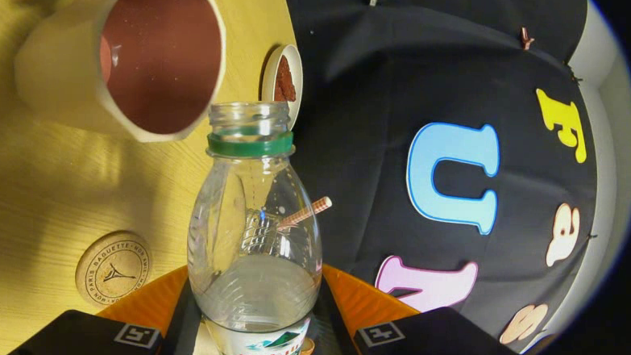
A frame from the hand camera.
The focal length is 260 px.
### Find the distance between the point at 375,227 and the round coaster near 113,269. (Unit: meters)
0.555 m

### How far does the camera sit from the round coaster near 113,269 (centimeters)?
18.5 cm

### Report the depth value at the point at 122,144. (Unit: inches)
7.4 in

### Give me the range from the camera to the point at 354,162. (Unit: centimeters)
68.4 cm

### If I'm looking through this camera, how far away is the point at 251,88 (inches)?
18.7 in

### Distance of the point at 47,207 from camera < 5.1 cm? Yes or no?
no

